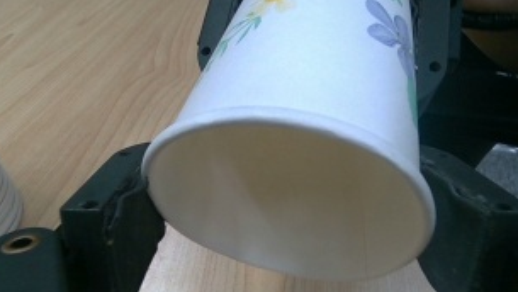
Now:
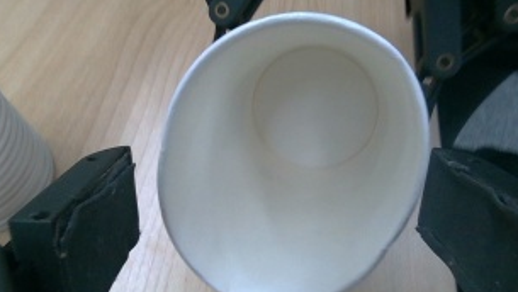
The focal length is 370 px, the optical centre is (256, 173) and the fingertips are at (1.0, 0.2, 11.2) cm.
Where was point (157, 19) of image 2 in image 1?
[147, 87]
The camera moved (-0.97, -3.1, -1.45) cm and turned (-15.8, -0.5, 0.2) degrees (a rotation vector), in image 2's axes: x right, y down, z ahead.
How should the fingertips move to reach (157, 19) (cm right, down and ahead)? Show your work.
In image 1: (147, 87)
Lens distortion: small
With the camera's turn undone = (147, 87) rotated by (15.8, 0.5, -0.2) degrees = (138, -30)
Shift in y = -30 - 19 = -49 px
Pixels from centre = -30 - 173 = -203 px
Depth = (focal length * move down - pixels from centre * move ahead) / shift = (370 * (-3.1) - (-203) * (-1.45)) / (-49) = (-1147 - 294.35) / (-49) = -1441.35 / (-49) = 29.4 cm
Right of the camera = (x - centre x) * depth / focal length = (157 - 256) * 29.4 / 370 = -7.9 cm
Down from the camera = (y - centre y) * depth / focal length = (19 - 173) * 29.4 / 370 = -12.2 cm
Offset = (right, down, depth) - fingertips = (-7.9, -12.2, 29.4) - (1.0, 0.2, 11.2) = (-8.9, -12.4, 18.2) cm
If I closed now, would that point be between the fingertips? no
